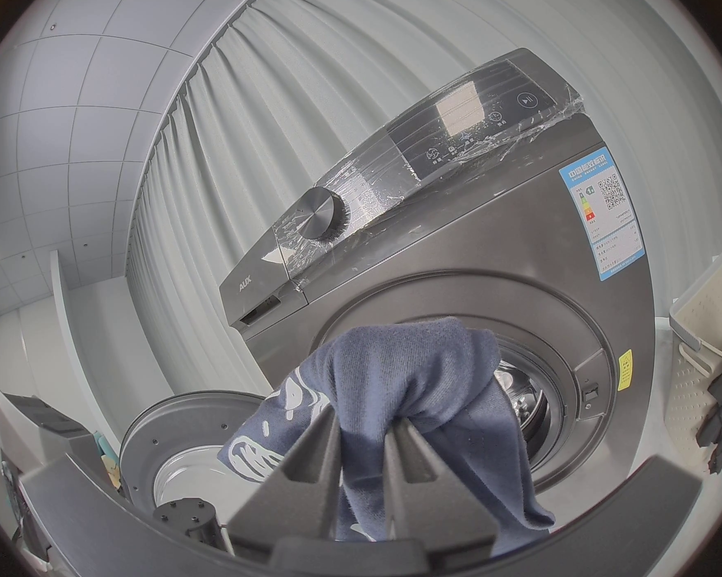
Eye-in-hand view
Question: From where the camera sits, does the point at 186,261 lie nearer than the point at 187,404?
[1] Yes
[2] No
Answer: 2

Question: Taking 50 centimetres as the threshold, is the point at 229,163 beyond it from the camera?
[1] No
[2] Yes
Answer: 2

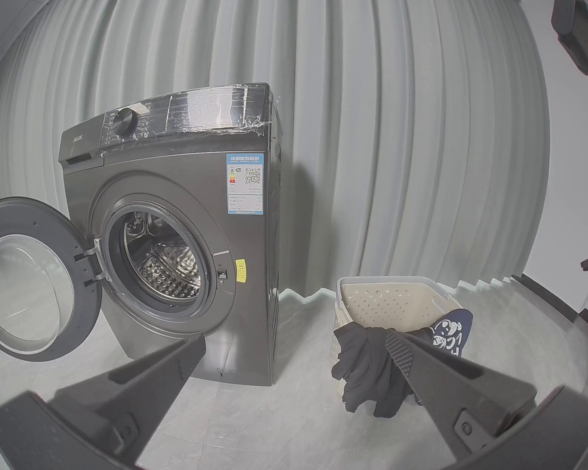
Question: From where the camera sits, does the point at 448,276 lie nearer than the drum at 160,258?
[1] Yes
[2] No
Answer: 2

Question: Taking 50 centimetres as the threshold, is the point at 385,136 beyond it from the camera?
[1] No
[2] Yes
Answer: 2

